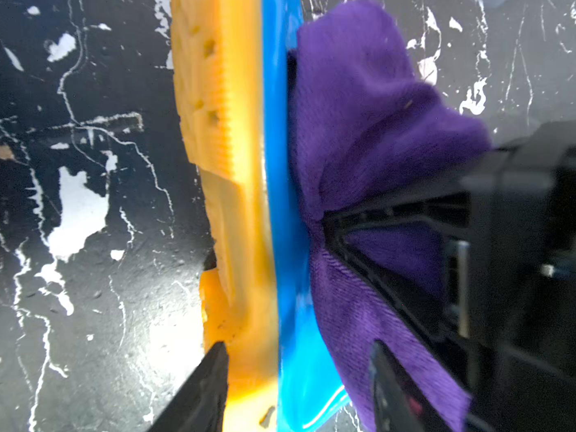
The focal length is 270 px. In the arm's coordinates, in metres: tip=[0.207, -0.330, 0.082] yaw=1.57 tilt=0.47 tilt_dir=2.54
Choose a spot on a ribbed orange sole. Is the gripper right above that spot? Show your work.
Ribbed orange sole: at (214, 130)
Where the gripper would land: (292, 338)
Gap right in the image ~ -0.027 m
Gap up in the image ~ 0.071 m
Image right, in the arm's axes = (cos(yaw), sin(yaw)) = (cos(1.57), sin(1.57)) = (0.001, 1.000)
Image up, in the arm's axes = (-sin(yaw), cos(yaw)) = (-1.000, 0.001)
Move = gap right * image right + gap up * image up = -0.027 * (0.001, 1.000) + 0.071 * (-1.000, 0.001) = (-0.071, -0.027) m
Goal = tip + move = (0.207, -0.330) + (-0.071, -0.027) = (0.136, -0.357) m
Distance to move = sqrt((-0.071)**2 + (-0.027)**2) = 0.076 m
Lined up (within 0.02 m)? 0.076 >= 0.02, so no
